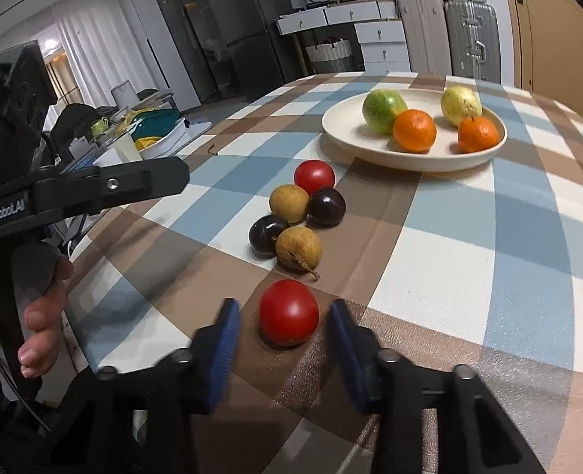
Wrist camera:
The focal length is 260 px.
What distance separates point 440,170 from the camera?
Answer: Looks like 17.6 centimeters.
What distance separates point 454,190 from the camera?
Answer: Looks like 17.4 centimeters.
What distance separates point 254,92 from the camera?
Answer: Looks like 224.3 centimeters.
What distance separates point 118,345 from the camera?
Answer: Looks like 14.8 centimeters.
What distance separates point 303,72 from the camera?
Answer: Looks like 205.3 centimeters.
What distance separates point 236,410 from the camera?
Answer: Looks like 10.5 centimeters.
